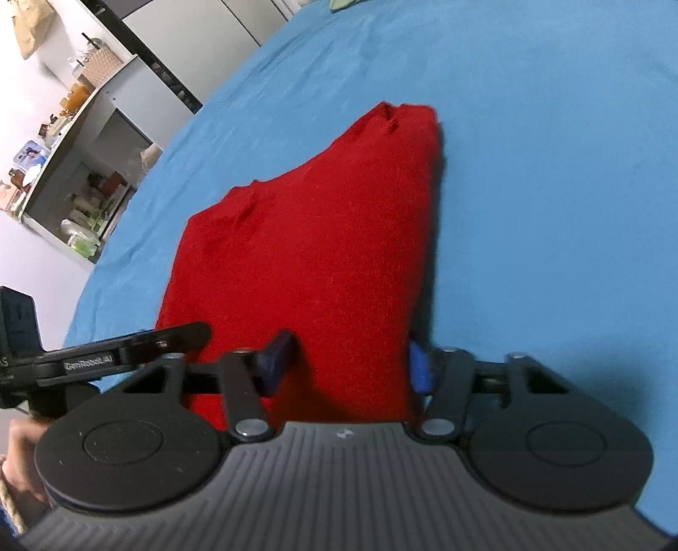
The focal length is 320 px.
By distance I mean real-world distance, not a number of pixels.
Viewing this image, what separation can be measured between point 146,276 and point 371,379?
1.140 ft

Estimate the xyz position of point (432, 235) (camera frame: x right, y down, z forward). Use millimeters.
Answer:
(52, -20, 181)

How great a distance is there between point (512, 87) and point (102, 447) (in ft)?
1.124

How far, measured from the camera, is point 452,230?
17.7 cm

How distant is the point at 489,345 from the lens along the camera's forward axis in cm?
13.4

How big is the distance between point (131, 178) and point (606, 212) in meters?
1.318

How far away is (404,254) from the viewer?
147 mm

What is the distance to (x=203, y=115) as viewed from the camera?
0.645 meters

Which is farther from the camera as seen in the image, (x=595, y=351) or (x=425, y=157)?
(x=425, y=157)

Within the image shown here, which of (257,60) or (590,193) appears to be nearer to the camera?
(590,193)

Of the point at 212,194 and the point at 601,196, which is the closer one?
the point at 601,196

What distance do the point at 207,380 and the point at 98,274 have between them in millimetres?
543

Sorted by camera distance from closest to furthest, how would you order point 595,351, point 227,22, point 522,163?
point 595,351
point 522,163
point 227,22

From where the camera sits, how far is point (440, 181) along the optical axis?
0.659 feet

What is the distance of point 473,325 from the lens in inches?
5.65

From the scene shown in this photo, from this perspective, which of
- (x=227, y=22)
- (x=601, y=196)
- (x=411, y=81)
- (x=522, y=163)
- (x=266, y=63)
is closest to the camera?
(x=601, y=196)

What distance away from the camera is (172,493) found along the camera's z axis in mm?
38

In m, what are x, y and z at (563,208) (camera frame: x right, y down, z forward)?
(0.127, -0.036, 0.148)

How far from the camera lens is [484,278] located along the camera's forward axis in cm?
15.3

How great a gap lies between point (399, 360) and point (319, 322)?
0.129 ft

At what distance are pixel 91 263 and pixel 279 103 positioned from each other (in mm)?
955

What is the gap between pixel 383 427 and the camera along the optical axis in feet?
0.200

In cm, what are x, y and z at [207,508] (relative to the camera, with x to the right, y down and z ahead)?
(-2.3, 4.0, 3.8)
